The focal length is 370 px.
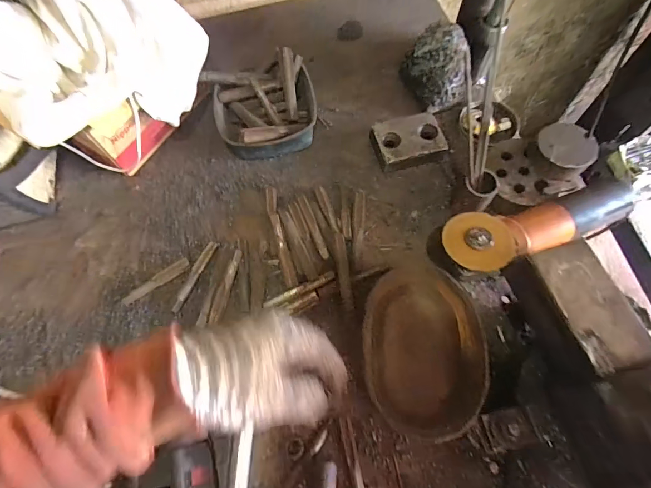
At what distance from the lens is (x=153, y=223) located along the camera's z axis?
558 mm

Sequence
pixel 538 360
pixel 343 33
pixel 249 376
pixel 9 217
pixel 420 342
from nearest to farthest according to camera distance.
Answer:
pixel 249 376
pixel 538 360
pixel 420 342
pixel 9 217
pixel 343 33

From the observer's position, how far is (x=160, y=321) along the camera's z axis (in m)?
0.502

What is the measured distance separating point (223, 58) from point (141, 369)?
680 mm

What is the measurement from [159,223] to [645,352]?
1.953 ft

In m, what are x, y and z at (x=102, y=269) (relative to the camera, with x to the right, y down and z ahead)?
(-0.321, 0.037, 0.534)

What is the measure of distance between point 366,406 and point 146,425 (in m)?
0.281

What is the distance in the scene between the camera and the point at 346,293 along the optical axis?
485mm

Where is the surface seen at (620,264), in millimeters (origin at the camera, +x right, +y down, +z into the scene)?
(1022, 72, 1290)

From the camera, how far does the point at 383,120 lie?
0.600 metres

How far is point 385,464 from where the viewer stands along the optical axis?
42.6cm

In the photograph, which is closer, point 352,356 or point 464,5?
point 352,356

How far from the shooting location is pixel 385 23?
71.1 centimetres

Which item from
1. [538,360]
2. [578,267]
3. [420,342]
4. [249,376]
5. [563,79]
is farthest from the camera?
[563,79]

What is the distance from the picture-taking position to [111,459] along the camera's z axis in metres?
0.234

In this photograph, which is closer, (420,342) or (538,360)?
(538,360)

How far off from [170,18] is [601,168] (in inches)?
43.76

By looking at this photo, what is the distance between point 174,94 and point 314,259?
0.979ft

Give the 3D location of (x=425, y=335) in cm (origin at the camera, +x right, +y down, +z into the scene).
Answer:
(12.6, 11.6, 46.9)

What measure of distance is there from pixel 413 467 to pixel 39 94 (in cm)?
61.4

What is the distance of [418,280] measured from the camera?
504 mm

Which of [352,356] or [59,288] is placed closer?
[352,356]

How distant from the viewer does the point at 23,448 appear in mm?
209
